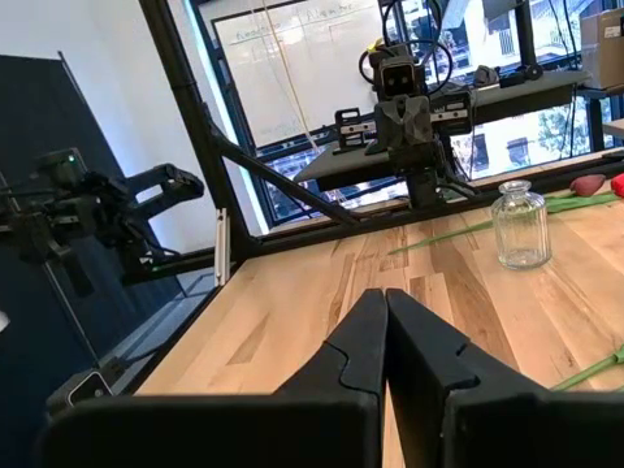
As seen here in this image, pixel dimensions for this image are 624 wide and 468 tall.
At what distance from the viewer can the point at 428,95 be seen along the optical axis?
1.929 feet

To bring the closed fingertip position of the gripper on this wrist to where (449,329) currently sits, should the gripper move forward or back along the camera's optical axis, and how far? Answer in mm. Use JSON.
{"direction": "back", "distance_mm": 29}

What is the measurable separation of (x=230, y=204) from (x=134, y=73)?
2.822m

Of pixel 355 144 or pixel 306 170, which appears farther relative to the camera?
pixel 306 170

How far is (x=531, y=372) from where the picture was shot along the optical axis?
32.6 centimetres

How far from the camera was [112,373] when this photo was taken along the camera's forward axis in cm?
49.0

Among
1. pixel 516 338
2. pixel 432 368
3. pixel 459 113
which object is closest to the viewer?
pixel 432 368

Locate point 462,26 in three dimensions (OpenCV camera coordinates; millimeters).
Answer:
(1128, -1558, 3064)

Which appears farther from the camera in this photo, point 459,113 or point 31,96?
point 31,96

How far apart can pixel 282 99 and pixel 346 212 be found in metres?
2.464

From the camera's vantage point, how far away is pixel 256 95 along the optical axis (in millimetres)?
3019

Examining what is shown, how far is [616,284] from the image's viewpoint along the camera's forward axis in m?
0.394

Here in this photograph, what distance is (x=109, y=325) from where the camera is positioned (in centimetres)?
254.6

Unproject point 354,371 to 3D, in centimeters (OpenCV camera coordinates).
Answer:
(0.7, 2.1, 6.4)

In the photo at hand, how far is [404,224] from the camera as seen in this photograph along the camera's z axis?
2.448ft

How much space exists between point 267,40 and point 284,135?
2.121 ft

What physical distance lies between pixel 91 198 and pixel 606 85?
2359 mm

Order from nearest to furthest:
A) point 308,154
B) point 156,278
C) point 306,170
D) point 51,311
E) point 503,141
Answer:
1. point 156,278
2. point 306,170
3. point 51,311
4. point 503,141
5. point 308,154

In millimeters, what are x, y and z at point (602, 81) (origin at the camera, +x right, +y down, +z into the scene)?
(1483, -782, 2017)

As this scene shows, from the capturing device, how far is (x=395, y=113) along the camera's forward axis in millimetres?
527

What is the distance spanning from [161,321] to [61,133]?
128.6 centimetres

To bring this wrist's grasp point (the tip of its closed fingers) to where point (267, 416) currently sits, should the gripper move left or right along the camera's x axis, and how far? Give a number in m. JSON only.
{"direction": "left", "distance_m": 0.024}

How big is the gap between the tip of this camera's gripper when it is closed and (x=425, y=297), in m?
0.402

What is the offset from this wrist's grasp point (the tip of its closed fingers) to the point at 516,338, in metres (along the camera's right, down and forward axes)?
(0.167, 0.077, 0.262)

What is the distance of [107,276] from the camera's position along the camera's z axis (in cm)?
263.4

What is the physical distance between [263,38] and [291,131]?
25.68 inches
